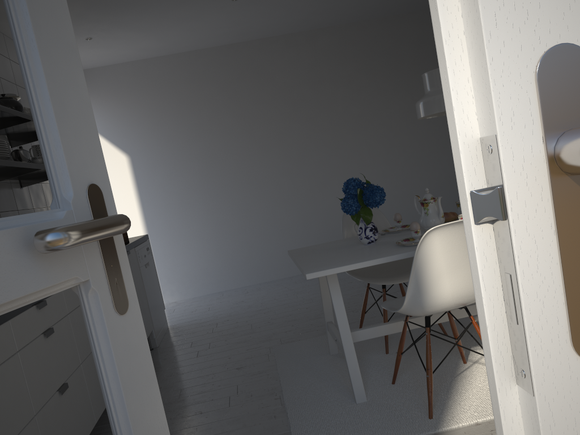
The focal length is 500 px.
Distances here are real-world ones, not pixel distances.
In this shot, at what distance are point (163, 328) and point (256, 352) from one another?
1244 millimetres

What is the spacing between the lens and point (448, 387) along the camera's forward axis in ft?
7.54

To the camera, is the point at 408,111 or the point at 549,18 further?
the point at 408,111

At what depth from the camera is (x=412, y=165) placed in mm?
5616

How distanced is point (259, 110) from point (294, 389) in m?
3.54

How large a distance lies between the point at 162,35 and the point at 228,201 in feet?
5.78

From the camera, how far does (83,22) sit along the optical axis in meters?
3.92

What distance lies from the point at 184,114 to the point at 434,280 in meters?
4.01

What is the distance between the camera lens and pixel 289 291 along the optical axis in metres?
4.87

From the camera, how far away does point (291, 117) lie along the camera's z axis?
5430 mm

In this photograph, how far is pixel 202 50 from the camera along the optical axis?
5.27 metres

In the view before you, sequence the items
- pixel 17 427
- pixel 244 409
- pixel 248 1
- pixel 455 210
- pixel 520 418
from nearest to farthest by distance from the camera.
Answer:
pixel 520 418
pixel 17 427
pixel 244 409
pixel 248 1
pixel 455 210

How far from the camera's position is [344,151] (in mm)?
5526

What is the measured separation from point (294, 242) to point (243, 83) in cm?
179

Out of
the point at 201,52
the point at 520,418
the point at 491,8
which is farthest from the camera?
the point at 201,52

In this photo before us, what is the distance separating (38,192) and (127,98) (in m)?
1.77

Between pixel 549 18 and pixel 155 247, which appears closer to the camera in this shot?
pixel 549 18

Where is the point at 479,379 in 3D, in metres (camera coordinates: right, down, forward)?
(0.87, 0.66, 2.31)

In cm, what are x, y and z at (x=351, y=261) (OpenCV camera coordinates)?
(28, 11, 226)

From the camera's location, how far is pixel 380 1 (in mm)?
4881

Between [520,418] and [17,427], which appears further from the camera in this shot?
[17,427]

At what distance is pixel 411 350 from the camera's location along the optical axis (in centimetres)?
281

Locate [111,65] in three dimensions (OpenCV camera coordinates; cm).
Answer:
(-184, -177, 519)
